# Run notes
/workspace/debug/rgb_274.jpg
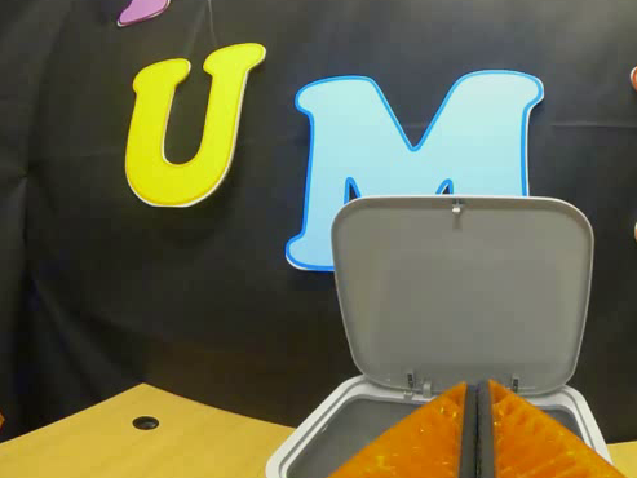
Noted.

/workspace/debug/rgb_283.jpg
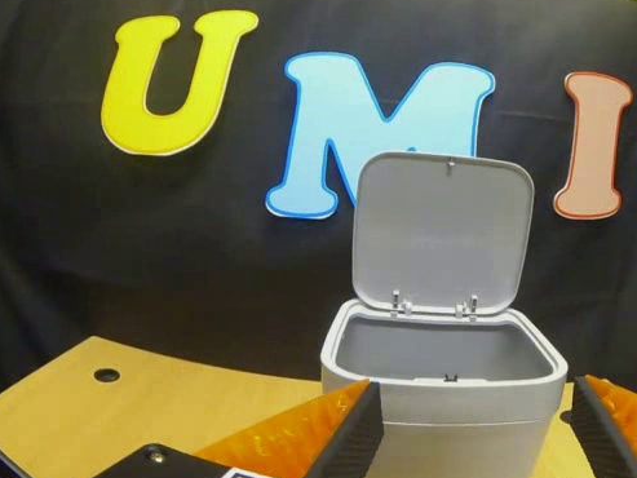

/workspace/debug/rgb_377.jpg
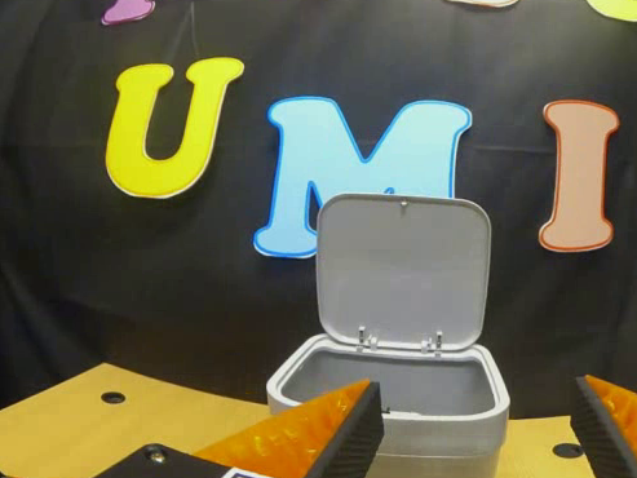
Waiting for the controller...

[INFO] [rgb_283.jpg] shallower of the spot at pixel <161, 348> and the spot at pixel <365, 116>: The spot at pixel <365, 116>.
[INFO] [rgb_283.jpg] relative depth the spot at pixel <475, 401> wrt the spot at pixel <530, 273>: -40.6 cm.
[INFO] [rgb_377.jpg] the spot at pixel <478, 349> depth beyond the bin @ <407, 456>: 15.9 cm.
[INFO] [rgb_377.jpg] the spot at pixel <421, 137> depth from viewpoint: 65.6 cm.
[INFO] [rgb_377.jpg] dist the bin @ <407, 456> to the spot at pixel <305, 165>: 54.3 cm.
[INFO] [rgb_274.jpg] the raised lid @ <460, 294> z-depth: 31.6 cm.
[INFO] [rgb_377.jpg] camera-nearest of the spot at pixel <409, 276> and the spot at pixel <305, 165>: The spot at pixel <409, 276>.
